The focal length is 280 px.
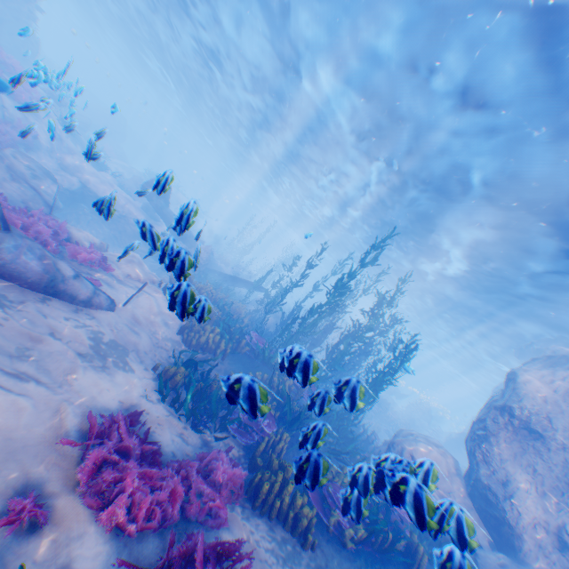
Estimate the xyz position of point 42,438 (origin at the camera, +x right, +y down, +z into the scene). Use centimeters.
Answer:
(-338, 215, 397)

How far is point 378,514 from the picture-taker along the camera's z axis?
701cm

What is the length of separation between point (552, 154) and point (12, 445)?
14673 mm

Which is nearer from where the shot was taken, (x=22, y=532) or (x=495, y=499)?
(x=22, y=532)

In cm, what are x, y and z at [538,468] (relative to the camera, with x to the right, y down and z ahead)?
(820, 596, 919)

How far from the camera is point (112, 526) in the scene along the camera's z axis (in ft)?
11.7

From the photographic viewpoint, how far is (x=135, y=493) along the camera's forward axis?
3859mm

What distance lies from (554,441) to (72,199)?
85.8ft

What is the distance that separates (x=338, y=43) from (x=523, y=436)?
16.4 metres

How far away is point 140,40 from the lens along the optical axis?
31.2 meters

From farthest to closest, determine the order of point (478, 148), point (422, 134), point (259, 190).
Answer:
point (259, 190)
point (422, 134)
point (478, 148)

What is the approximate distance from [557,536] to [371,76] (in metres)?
17.0

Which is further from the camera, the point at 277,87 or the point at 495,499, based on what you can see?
the point at 277,87

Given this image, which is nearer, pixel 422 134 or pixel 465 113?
pixel 465 113

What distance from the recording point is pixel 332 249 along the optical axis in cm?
4375

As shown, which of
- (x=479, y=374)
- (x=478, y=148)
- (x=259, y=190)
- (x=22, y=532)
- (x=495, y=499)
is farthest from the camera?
(x=259, y=190)

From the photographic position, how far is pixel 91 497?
3.68m

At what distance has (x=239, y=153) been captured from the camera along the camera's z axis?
1517 inches

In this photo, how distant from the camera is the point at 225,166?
180 ft

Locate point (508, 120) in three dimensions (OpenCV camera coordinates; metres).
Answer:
(7.32, -5.35, 9.28)

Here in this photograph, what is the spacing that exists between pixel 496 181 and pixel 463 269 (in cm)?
893

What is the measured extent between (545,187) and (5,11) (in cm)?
3634

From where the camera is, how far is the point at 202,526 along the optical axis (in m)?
4.48
